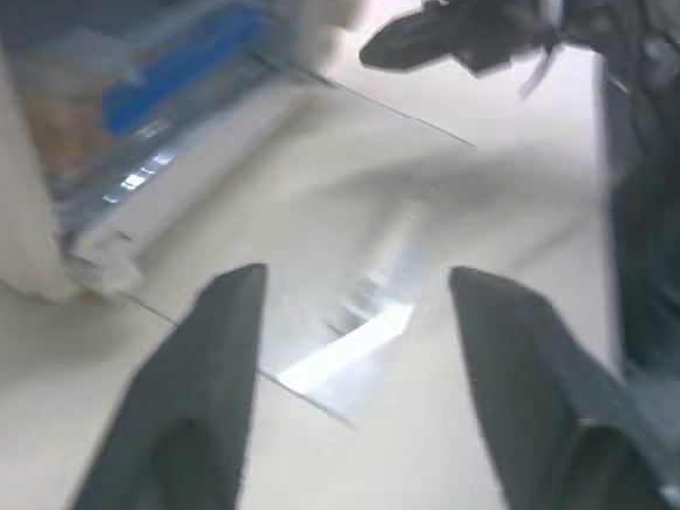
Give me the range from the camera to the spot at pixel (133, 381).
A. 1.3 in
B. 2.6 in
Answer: B. 2.6 in
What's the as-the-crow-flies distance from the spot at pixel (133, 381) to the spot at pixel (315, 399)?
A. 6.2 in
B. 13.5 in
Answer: A. 6.2 in
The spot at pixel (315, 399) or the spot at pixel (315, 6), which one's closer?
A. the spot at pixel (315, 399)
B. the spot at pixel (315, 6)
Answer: A. the spot at pixel (315, 399)
